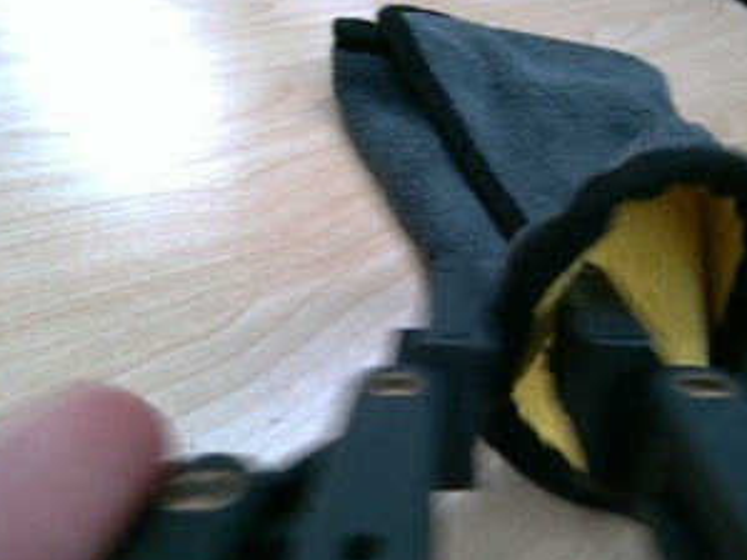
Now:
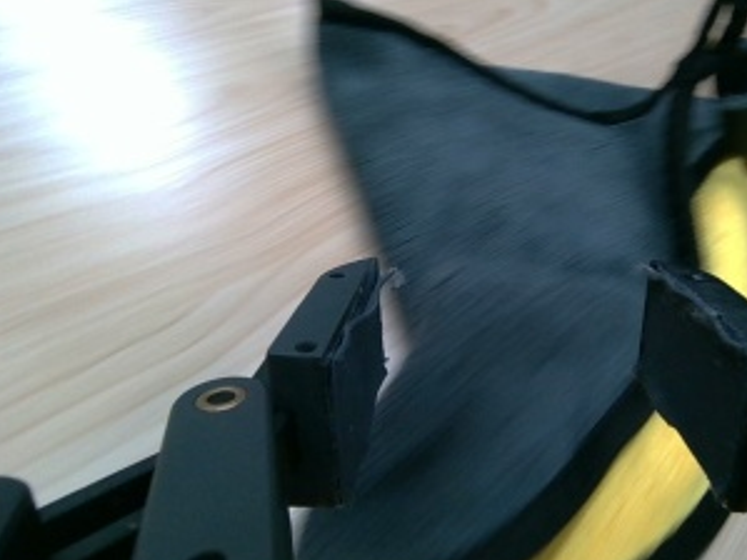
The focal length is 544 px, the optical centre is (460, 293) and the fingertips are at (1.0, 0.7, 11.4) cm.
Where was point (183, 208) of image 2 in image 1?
[222, 209]
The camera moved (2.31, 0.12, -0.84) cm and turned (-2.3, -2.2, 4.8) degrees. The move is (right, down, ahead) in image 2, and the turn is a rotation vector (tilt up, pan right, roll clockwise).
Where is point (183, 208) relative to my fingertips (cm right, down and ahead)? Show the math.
Match in image 1: (222, 209)
Lens distortion: small
Without the rotation = (222, 209) rotated by (2.3, 2.2, -4.8) degrees = (238, 207)
Shift in x = 238 - 183 = 55 px
Pixels from centre = 238 - 460 = -222 px
Depth = (focal length · move right - pixels from centre · move ahead) / shift = (544 · 2.31 - (-222) · (-0.84)) / 55 = (1256.64 - 186.48) / 55 = 1070.16 / 55 = 19.5 cm
Right of the camera = (x - centre x) · depth / focal length = (183 - 460) · 19.5 / 544 = -9.9 cm
Down from the camera = (y - centre y) · depth / focal length = (208 - 293) · 19.5 / 544 = -3.0 cm
Offset = (right, down, depth) - fingertips = (-9.9, -3.0, 19.5) - (1.0, 0.7, 11.4) = (-10.9, -3.7, 8.1) cm
Would the fingertips close on that exact spot? no
